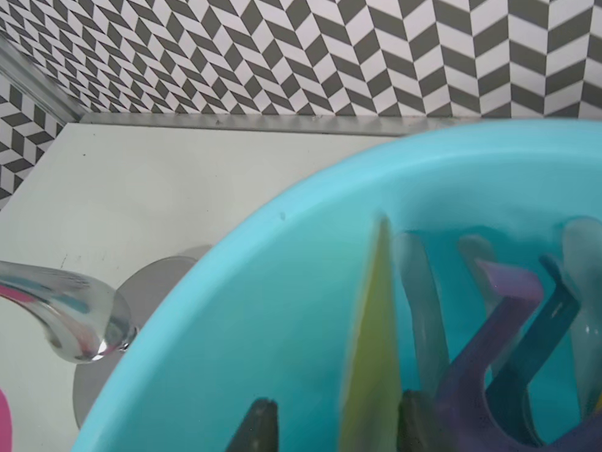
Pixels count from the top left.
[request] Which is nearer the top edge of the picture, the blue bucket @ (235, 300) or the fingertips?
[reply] the blue bucket @ (235, 300)
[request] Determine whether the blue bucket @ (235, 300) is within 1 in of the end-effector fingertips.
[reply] no
